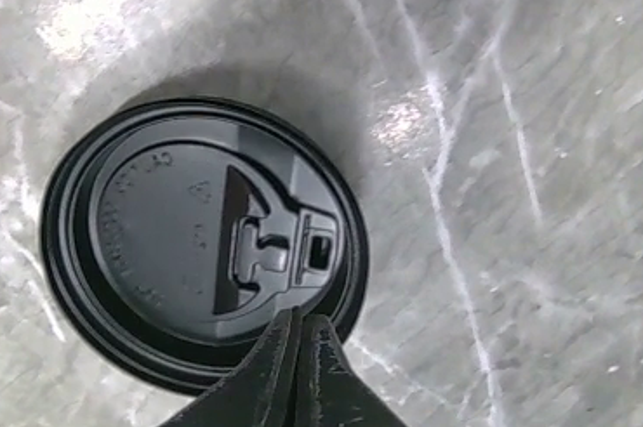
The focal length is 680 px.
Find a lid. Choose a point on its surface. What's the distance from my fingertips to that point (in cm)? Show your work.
Where the fingertips would meet: at (306, 328), depth ~ 14.9 cm
Lid: at (198, 217), depth ~ 19.4 cm
Ahead = object depth - fingertip depth = 19.4 - 14.9 = 4.5 cm
Right of the fingertips ~ -3.2 cm
Down from the fingertips ~ -2.6 cm
Total distance = sqrt(ahead**2 + right**2 + down**2) = sqrt(4.5**2 + (-3.2)**2 + (-2.6)**2) = 6.1 cm
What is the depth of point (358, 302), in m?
0.211
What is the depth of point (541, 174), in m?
0.209
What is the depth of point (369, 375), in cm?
24.2
